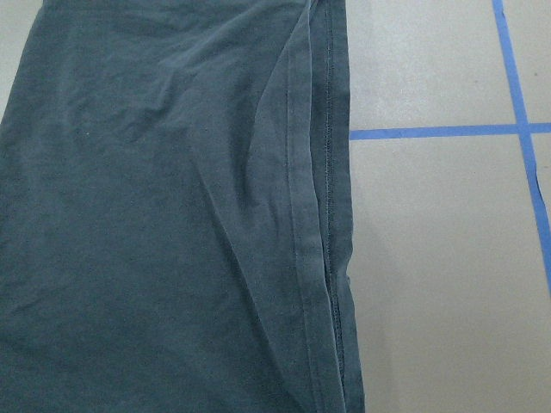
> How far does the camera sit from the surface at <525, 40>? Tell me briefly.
About 38.6 centimeters from the camera.
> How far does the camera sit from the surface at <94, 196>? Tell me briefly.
About 37.1 centimeters from the camera.
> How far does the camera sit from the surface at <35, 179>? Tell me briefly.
About 38.8 centimeters from the camera.
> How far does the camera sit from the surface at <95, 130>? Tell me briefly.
About 40.1 centimeters from the camera.
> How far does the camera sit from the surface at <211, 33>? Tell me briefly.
About 42.8 centimeters from the camera.
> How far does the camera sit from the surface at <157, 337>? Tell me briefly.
About 32.3 centimeters from the camera.
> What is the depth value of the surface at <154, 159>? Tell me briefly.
Around 38.3 centimeters.
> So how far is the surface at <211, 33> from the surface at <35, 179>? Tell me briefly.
Estimated: 23.3 centimeters.
